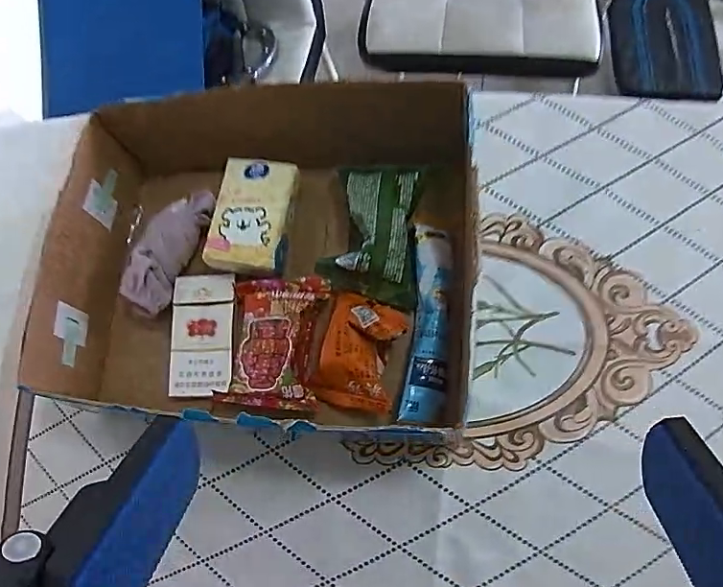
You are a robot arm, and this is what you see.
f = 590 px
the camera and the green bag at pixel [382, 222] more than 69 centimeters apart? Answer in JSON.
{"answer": false}
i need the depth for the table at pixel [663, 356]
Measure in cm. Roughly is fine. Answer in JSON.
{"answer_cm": 43}
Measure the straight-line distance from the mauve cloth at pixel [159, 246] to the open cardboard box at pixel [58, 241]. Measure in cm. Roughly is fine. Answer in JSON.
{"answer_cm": 9}
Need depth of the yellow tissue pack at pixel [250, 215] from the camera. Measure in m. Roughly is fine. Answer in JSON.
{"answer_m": 0.48}
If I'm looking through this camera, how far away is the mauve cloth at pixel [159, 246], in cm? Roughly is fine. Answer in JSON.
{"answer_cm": 49}
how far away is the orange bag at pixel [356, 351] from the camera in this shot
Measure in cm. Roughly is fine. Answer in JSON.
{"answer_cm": 42}
